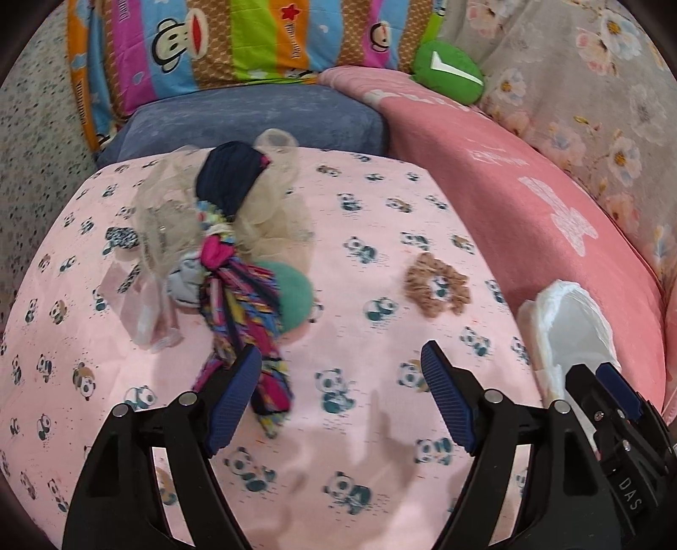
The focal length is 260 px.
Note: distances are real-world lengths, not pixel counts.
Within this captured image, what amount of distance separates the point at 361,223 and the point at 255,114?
453 mm

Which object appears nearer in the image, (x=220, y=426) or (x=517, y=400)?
(x=220, y=426)

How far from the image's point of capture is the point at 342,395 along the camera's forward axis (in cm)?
18.2

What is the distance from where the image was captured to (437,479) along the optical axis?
14.5 cm

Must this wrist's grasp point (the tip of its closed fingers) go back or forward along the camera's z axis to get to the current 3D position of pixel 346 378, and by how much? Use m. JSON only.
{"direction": "forward", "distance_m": 0.060}

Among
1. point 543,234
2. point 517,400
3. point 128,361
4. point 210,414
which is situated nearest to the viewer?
point 210,414

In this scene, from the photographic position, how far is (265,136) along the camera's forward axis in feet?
0.658

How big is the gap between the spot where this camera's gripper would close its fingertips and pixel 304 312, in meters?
0.058

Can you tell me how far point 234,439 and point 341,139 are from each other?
68.2 cm

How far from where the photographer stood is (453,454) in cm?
16.0

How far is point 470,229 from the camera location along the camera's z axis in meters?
0.494

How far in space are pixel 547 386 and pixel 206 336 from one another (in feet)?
1.101

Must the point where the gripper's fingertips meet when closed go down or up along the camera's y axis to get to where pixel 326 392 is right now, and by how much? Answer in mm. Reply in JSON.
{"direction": "down", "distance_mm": 54}

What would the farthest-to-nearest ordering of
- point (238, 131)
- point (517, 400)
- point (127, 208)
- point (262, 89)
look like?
point (262, 89)
point (238, 131)
point (127, 208)
point (517, 400)

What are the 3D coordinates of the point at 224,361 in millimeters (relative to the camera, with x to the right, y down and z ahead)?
(-81, 61, 163)

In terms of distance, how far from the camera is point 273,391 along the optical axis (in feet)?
0.538

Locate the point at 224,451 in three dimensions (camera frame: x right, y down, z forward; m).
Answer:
(-0.081, 0.124, 0.139)

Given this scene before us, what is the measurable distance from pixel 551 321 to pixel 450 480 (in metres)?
0.216

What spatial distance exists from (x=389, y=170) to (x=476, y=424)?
41.1cm

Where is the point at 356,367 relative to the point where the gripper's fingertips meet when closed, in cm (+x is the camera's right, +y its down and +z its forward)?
(1.3, 3.8, 6.7)

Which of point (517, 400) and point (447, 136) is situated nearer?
point (517, 400)

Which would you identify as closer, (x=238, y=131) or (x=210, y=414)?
(x=210, y=414)

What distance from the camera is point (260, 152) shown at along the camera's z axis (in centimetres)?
18.4

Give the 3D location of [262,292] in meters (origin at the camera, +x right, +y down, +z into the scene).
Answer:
(-0.053, 0.012, 0.174)

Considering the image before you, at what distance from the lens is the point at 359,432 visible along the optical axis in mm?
166

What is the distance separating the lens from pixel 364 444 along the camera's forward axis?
161 mm

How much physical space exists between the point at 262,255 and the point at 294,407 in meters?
0.123
